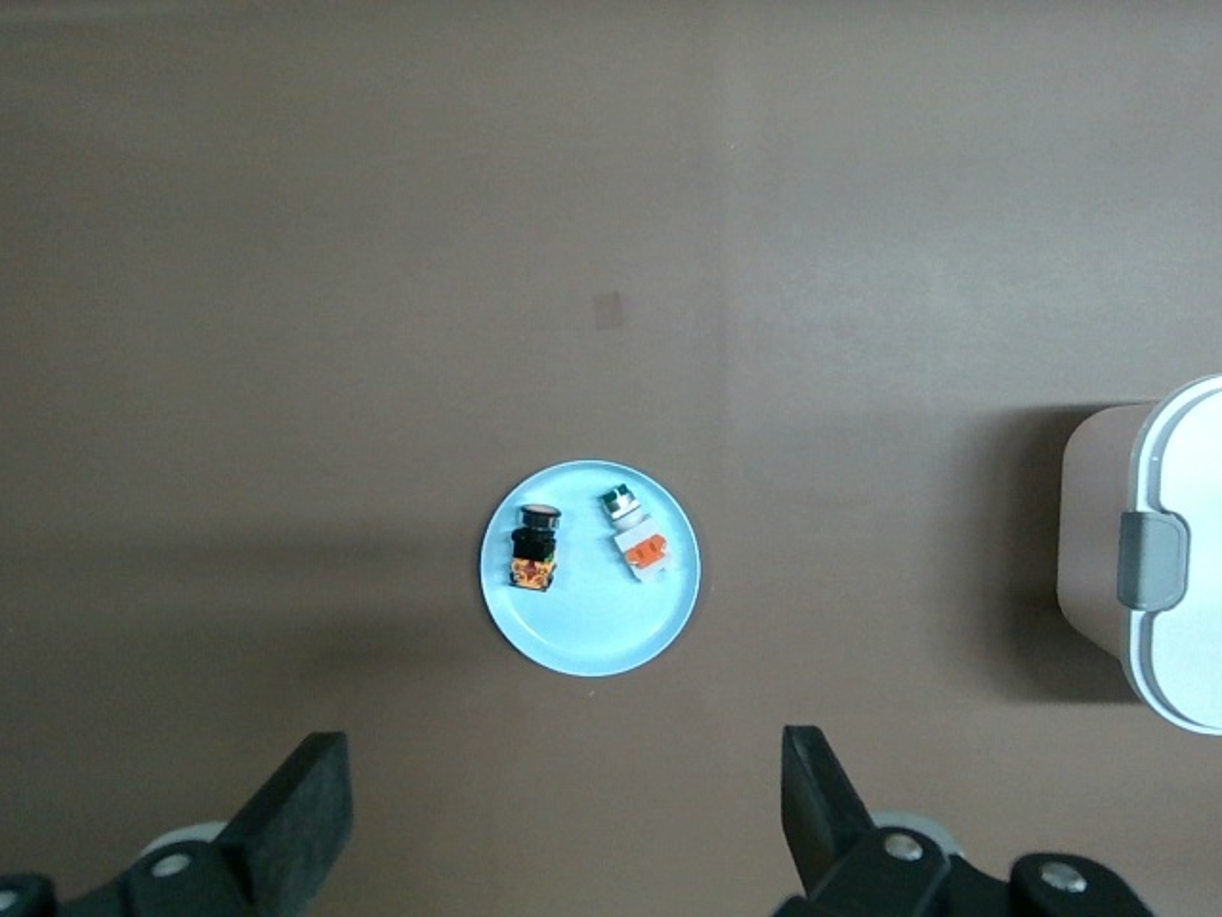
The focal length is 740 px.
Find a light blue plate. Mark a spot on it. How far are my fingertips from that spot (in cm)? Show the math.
Where the fingertips would meet: at (571, 746), depth ≈ 16.4 cm
Light blue plate: at (600, 621), depth ≈ 63.9 cm
Forward = object depth − fingertip depth = 63.9 − 16.4 = 47.5 cm
Right of the fingertips ≈ -0.4 cm
Down from the fingertips ≈ 7.2 cm
Straight-line distance = √(forward² + right² + down²) = √(47.5² + (-0.4)² + 7.2²) = 48.0 cm
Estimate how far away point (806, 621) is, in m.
0.637
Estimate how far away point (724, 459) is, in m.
0.627
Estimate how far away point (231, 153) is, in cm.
61.5
